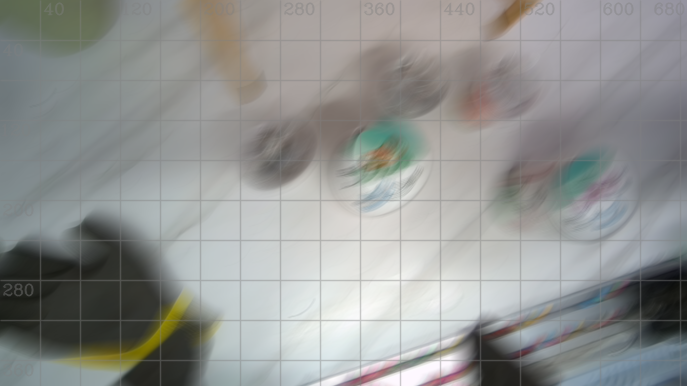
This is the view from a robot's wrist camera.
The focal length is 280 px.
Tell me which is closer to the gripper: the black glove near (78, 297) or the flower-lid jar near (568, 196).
flower-lid jar
